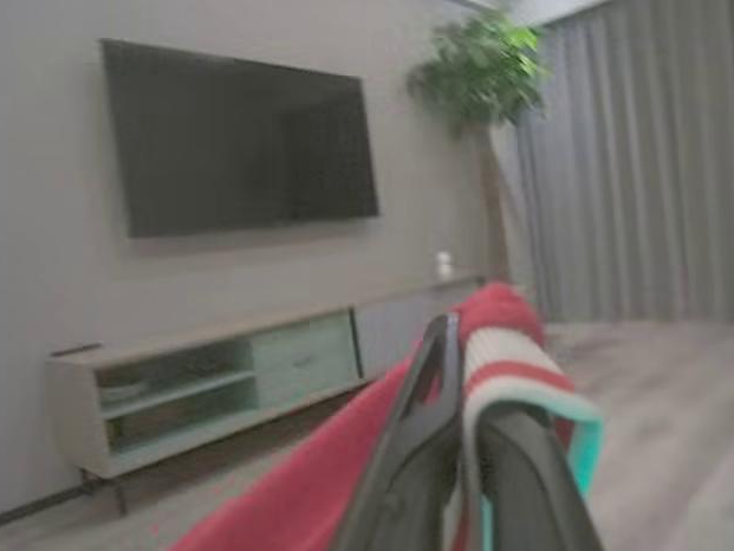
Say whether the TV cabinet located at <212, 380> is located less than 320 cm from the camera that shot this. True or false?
true
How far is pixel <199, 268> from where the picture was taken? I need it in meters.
~2.520 m
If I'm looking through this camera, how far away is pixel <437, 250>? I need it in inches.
~134.5 in
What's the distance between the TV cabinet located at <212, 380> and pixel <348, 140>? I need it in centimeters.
~136.8 cm
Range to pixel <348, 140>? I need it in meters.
~2.946 m
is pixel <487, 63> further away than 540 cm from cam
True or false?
false
